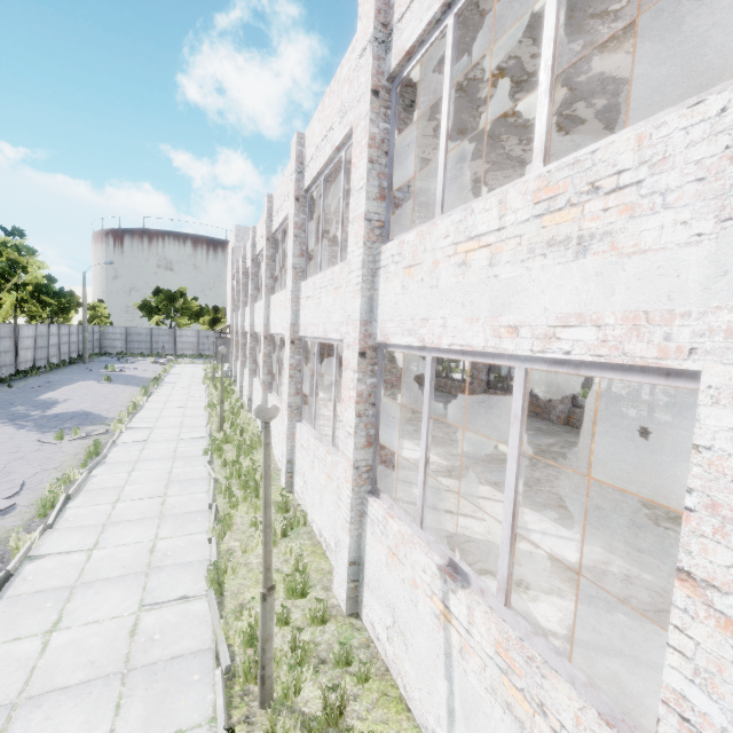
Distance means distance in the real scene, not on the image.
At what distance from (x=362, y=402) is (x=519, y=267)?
9.98 ft

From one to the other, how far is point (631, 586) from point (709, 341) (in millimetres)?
4591

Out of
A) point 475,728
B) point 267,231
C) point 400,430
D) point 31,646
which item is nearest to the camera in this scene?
point 475,728

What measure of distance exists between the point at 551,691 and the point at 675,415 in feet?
90.2

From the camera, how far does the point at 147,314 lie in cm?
5456

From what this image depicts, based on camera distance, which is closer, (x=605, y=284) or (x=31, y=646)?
(x=605, y=284)

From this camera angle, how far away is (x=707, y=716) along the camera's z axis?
1.57 meters

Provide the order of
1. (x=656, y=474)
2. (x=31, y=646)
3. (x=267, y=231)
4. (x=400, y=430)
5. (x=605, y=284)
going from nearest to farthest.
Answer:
(x=605, y=284)
(x=31, y=646)
(x=656, y=474)
(x=400, y=430)
(x=267, y=231)

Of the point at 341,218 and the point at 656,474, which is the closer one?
the point at 341,218

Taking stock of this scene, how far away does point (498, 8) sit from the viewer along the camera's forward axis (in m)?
4.11

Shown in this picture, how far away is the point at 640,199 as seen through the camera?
2.02 meters

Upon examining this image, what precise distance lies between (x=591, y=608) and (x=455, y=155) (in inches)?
307

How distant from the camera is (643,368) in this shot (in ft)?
6.90

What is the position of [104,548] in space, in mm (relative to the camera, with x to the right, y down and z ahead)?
(-4881, 3386, 6836)

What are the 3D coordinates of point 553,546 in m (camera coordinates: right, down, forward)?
(2.78, 2.68, 5.45)

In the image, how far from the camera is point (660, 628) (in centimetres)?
396

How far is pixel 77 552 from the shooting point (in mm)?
6660

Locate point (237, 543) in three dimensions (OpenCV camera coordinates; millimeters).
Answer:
(-2528, 3472, 7191)

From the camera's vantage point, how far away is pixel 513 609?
9.91 feet

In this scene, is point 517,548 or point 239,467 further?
point 239,467

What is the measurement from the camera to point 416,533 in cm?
430

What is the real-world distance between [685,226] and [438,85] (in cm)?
499

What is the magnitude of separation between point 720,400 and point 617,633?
3.71 metres
